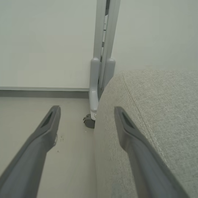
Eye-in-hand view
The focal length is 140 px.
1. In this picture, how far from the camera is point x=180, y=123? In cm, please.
Around 17.2 cm.
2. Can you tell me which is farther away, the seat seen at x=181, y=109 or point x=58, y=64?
Point x=58, y=64, I'd say.
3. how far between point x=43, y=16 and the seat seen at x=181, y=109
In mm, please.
Just about 518 mm.
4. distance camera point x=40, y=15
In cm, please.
46.1 cm, roughly.
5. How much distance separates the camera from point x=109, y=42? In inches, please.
21.7 in, roughly.
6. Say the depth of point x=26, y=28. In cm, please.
I'd estimate 47.8 cm.
